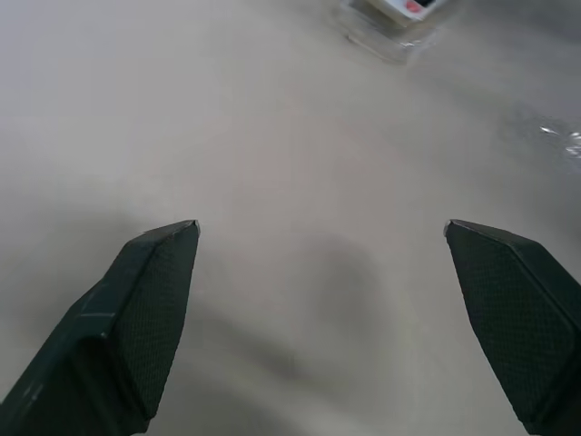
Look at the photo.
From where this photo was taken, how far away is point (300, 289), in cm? approx. 13 cm
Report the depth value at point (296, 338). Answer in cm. approx. 13 cm
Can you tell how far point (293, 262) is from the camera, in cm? approx. 14 cm
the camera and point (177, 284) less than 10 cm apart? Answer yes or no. yes
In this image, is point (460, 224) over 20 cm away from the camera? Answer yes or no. no
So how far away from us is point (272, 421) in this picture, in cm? approx. 11 cm
